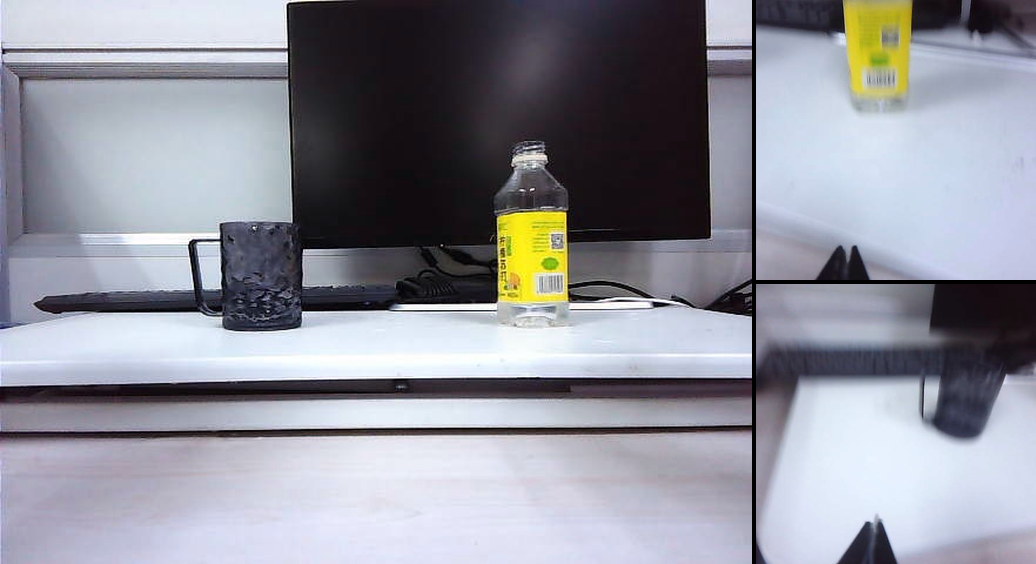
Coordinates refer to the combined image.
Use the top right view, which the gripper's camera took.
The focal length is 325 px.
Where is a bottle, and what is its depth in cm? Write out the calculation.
Position in the image: (877, 34)
Endpoints: (845, 32), (911, 32)
Size in pixels = 911 - 845 = 66 px
Physical size ≈ 5.5 cm
Depth = focal length · physical size / size in pixels = 325 · 5.5 / 66 = 27.1 cm
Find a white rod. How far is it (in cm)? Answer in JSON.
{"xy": [983, 58], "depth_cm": 42.0}
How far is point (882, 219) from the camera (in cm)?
20.8
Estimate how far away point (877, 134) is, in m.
0.285
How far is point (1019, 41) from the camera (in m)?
0.463
